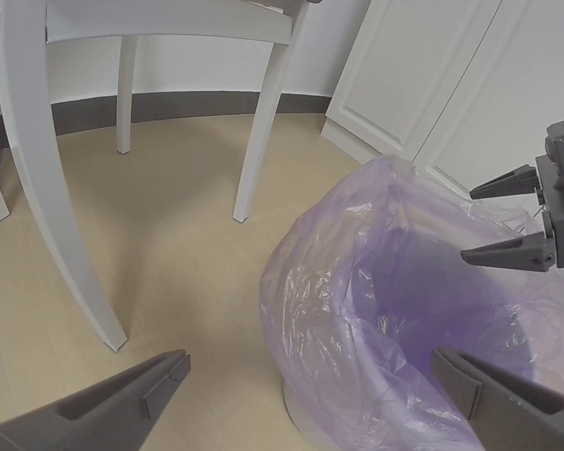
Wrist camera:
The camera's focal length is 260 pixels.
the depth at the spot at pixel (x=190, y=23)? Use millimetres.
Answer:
169 mm
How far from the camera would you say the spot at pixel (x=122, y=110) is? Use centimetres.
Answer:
53.6 cm
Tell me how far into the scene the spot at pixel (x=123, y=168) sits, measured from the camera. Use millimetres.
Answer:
573 mm
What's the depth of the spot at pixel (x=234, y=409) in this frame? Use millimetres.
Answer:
299 mm
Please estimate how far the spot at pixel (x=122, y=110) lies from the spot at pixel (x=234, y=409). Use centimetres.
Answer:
63.5 cm
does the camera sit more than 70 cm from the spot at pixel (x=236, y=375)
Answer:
nope
